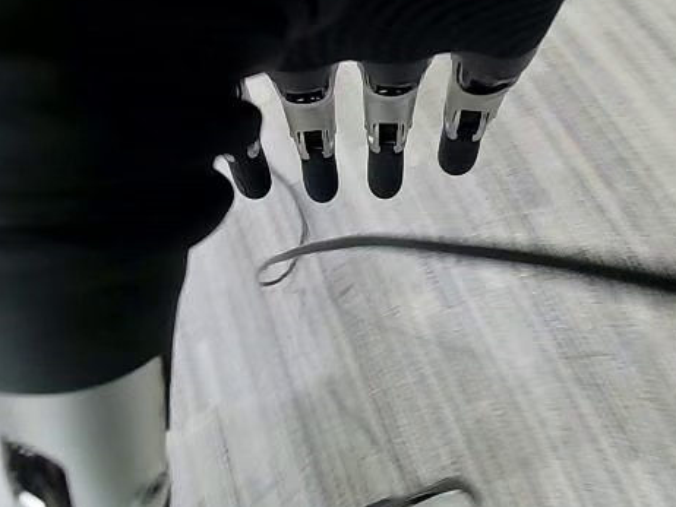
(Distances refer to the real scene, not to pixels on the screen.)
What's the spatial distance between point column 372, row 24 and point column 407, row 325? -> My estimate is 54.2cm.
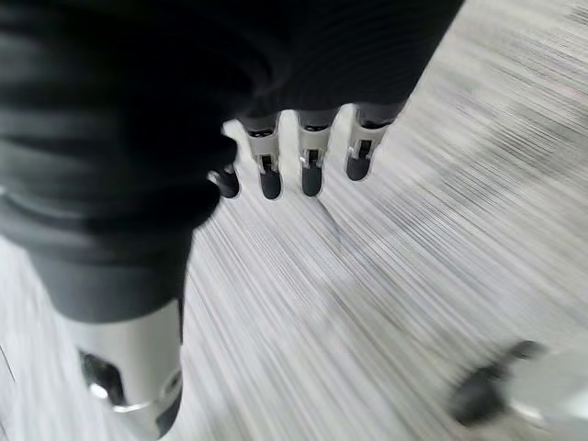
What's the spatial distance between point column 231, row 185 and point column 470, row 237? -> My estimate is 48.7cm.
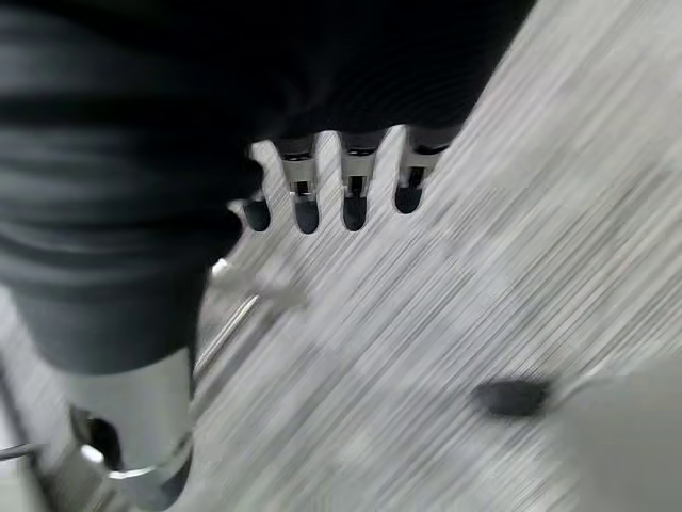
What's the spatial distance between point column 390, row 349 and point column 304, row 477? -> My estimate is 32.3cm.
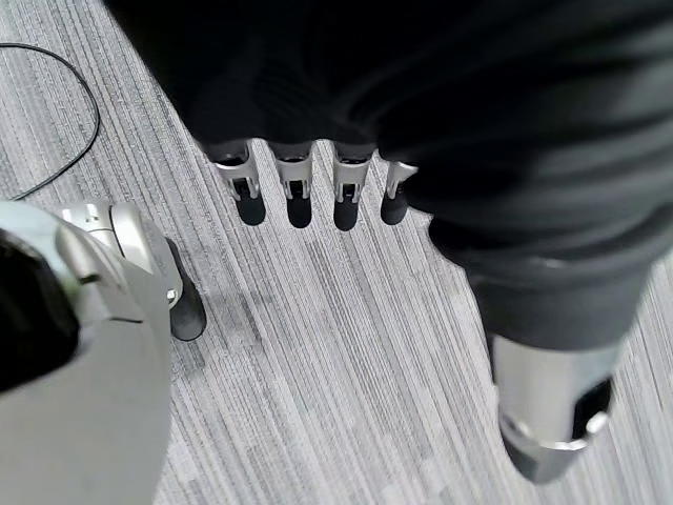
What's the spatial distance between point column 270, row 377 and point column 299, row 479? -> My estimate is 21.2cm.
